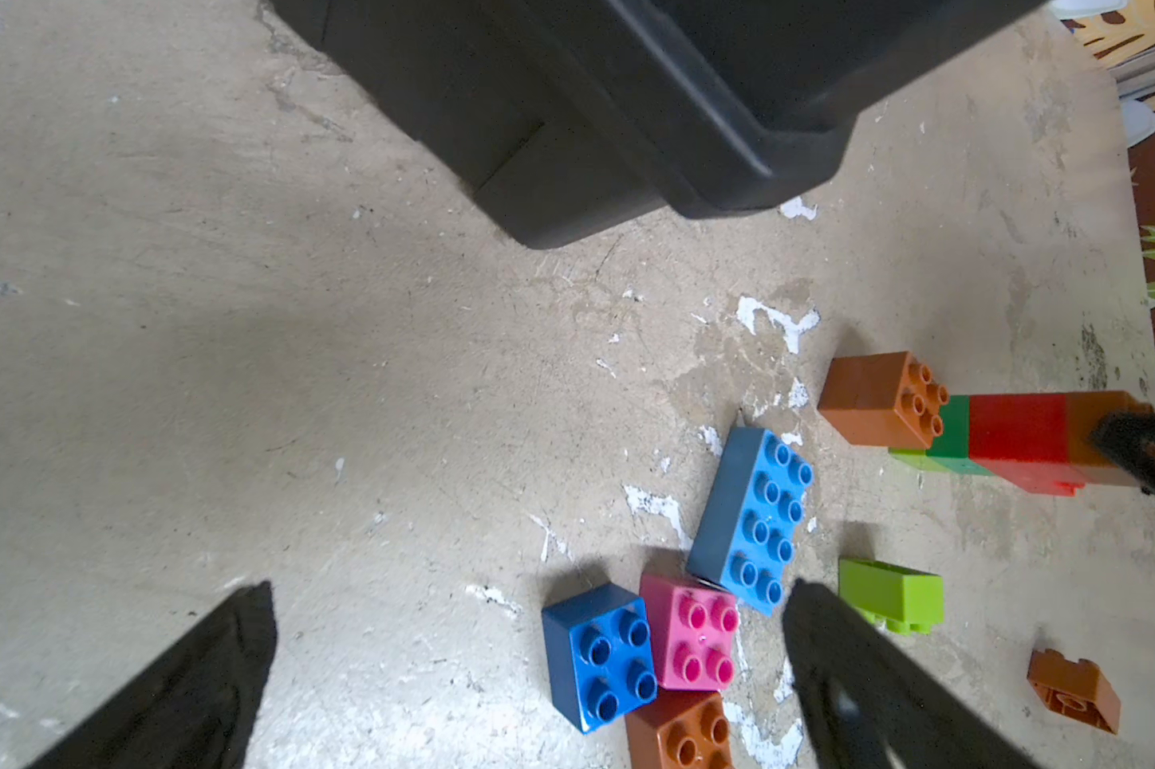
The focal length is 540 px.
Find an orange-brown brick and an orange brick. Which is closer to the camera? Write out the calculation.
Orange-brown brick: at (880, 400), depth ~ 25.3 cm
Orange brick: at (1071, 686), depth ~ 32.1 cm
Comparison: 25.3 < 32.1
Answer: orange-brown brick
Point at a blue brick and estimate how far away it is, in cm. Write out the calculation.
Position in the image: (742, 550)
Opposite edges: (730, 591), (780, 441)
Apparent span = sqrt((780 - 730)**2 + (591 - 441)**2) = 158 px
Physical span ~ 6.1 cm
Depth = focal length * physical span / apparent span = 540 * 6.1 / 158 = 20.8 cm
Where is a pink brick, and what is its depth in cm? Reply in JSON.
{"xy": [694, 616], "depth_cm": 19.8}
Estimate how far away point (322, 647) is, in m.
0.16
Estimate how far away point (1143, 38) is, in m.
0.60
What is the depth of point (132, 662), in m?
0.14
